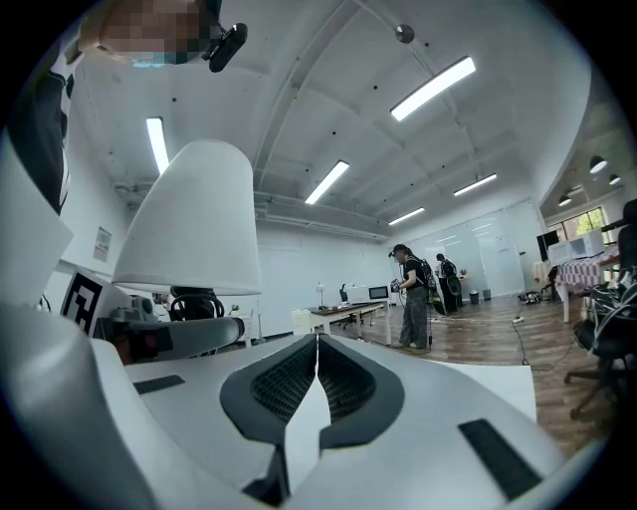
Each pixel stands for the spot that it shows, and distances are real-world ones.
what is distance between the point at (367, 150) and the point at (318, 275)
3.09 m
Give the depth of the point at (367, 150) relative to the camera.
2.56 m
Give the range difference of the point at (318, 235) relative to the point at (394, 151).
1.58 m
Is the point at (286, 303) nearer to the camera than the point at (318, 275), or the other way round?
the point at (286, 303)
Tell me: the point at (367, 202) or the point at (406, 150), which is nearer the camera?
the point at (406, 150)
